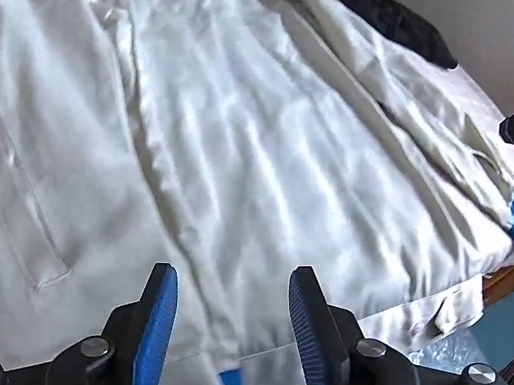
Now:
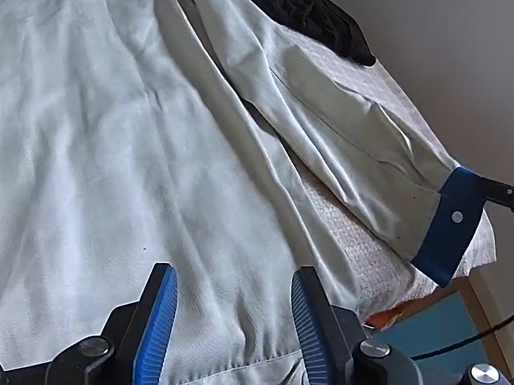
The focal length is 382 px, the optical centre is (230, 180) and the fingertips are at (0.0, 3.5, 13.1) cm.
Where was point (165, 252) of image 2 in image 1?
[346, 217]
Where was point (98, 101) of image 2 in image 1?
[271, 101]
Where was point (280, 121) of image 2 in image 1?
[404, 117]
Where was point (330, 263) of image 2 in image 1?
[458, 226]
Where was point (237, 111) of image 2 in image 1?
[374, 108]
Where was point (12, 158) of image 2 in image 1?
[217, 145]
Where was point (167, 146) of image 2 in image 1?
[330, 137]
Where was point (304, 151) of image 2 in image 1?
[424, 141]
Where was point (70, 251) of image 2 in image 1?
[284, 214]
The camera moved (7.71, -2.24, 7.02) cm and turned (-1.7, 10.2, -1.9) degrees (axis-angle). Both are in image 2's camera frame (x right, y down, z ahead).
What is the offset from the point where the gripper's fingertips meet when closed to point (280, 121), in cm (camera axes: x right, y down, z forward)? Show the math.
In image 1: (404, 117)
Lens distortion: too large to triangulate
Estimated depth ≈ 33.2 cm
Right of the camera = (x - centre x) × depth / focal length = (280 - 230) × 33.2 / 382 = 4.3 cm
Down from the camera = (y - centre y) × depth / focal length = (121 - 180) × 33.2 / 382 = -5.1 cm
From the fingertips = (right, down, depth) - fingertips = (4.3, -5.1, 33.2) - (0.0, 3.5, 13.1) = (4.3, -8.6, 20.1) cm
Between the fingers? no
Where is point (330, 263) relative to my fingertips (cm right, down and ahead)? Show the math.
In image 1: (458, 226)
Lens distortion: too large to triangulate
Estimated depth ≈ 26.6 cm
Right of the camera ≈ 7.2 cm
Down from the camera ≈ 6.0 cm
From the fingertips = (right, down, depth) - fingertips = (7.2, 6.0, 26.6) - (0.0, 3.5, 13.1) = (7.2, 2.5, 13.5) cm
Between the fingers? no
